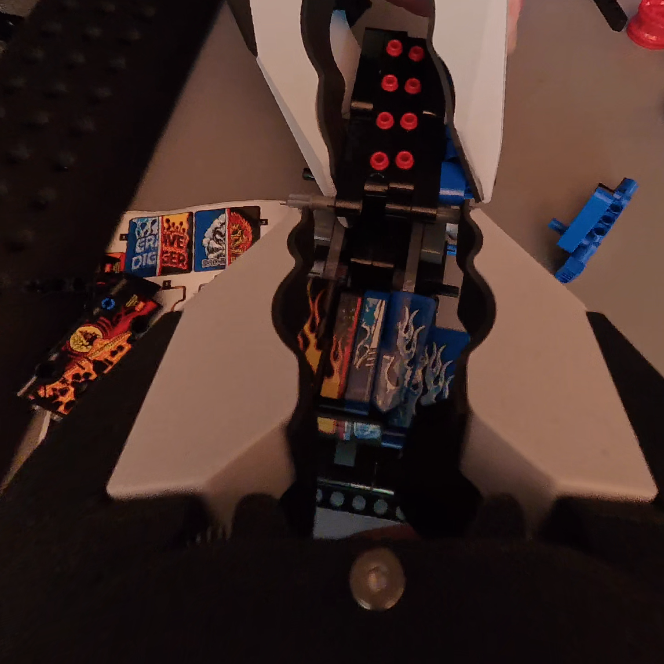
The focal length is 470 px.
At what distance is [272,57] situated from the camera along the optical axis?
144mm

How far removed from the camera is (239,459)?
0.232ft

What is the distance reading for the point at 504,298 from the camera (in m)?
0.09

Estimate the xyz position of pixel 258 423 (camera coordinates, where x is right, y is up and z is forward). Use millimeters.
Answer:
(-10, -13, 75)

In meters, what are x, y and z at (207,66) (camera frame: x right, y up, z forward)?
(-0.075, 0.163, 0.271)

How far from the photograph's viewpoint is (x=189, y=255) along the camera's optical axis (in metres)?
0.23

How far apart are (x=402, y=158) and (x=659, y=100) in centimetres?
21.6

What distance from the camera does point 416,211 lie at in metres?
0.14

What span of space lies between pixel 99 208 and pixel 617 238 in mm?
256

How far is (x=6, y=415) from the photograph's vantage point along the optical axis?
0.21 meters

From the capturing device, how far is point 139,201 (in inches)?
9.66

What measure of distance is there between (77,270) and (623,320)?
252mm

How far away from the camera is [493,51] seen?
11.8 cm

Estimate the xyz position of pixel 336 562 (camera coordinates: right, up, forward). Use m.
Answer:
(0.001, -0.024, 0.056)

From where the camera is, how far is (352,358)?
0.14 meters

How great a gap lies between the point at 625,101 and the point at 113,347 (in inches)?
11.88
